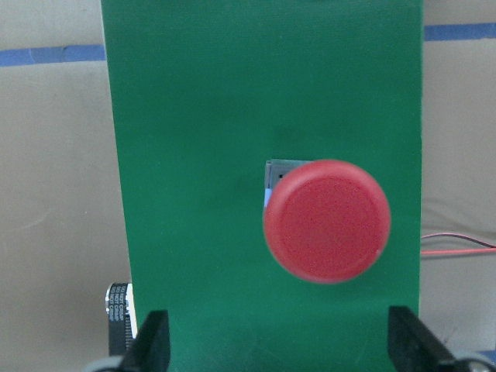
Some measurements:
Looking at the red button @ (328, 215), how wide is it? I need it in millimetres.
53 millimeters
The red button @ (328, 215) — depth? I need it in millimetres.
142 millimeters
